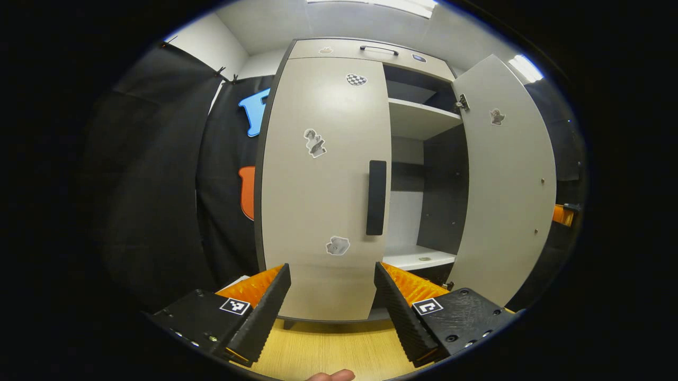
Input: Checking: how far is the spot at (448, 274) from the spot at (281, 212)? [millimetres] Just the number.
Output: 496
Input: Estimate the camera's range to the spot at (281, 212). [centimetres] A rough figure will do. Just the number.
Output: 30
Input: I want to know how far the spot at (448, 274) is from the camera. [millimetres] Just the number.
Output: 369
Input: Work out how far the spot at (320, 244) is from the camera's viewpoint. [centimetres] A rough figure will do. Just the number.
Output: 30
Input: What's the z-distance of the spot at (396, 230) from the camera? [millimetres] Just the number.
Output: 612
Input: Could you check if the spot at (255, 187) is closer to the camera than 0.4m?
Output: Yes
